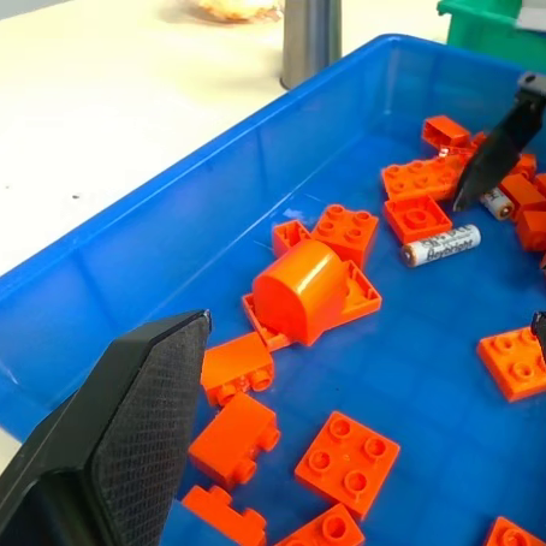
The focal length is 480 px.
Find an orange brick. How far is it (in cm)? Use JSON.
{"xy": [346, 463], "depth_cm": 17.7}
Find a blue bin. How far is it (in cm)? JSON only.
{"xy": [183, 245], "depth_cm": 23.4}
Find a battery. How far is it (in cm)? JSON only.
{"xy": [458, 239], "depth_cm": 26.3}
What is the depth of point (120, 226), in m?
0.197
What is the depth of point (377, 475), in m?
0.174
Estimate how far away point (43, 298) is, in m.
0.177
